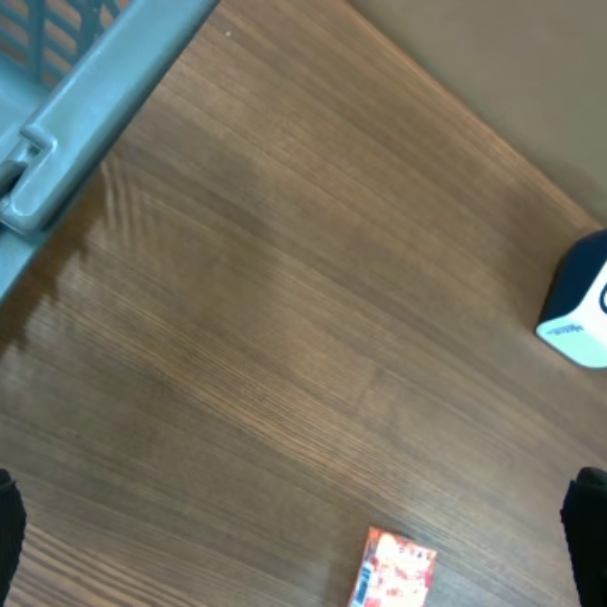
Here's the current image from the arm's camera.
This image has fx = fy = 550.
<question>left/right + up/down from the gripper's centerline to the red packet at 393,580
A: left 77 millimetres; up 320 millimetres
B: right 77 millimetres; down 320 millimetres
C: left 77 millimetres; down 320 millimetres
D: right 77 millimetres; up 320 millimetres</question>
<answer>B</answer>
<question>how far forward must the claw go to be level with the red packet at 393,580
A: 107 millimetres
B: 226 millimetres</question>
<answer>B</answer>
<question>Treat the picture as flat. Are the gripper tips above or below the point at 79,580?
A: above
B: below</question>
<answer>A</answer>
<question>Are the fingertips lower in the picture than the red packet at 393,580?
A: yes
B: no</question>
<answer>B</answer>
